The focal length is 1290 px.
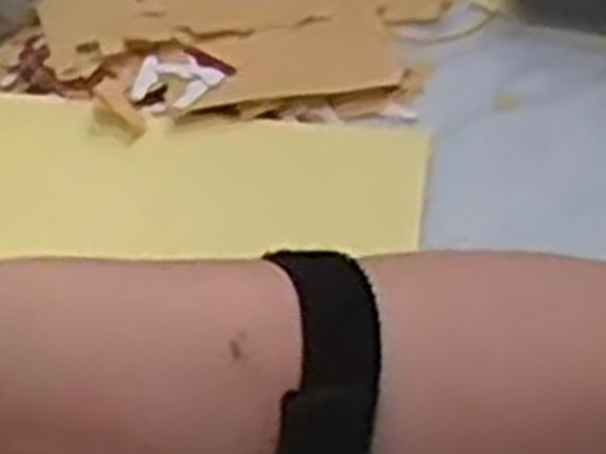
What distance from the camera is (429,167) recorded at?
20.57 inches

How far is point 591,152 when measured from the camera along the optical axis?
520 millimetres

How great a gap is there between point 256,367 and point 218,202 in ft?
0.821

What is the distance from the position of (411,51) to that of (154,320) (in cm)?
28.7

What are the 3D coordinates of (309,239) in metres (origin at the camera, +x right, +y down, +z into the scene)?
(0.003, 0.005, 0.545)

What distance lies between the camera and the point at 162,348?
0.953 ft

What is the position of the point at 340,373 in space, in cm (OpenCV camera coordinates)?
(0.9, 3.4, 30.3)

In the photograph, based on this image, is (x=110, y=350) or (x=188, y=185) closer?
(x=110, y=350)

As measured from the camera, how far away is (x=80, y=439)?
11.18 inches

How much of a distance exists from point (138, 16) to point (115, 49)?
0.027 metres

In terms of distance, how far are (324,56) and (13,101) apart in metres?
0.131

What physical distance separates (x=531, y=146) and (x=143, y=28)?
17.0 cm

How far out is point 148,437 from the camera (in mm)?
287

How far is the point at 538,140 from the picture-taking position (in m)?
0.523

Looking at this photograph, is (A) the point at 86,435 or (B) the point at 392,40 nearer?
(A) the point at 86,435

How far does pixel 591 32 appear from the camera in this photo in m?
0.568

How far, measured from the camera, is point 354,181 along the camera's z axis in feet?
1.710

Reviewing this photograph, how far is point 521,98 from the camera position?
54.1 cm

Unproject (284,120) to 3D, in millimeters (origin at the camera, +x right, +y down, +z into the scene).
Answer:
(-7, -43, 524)

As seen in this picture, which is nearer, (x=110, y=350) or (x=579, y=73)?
(x=110, y=350)

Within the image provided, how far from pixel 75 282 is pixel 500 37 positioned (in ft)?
1.035
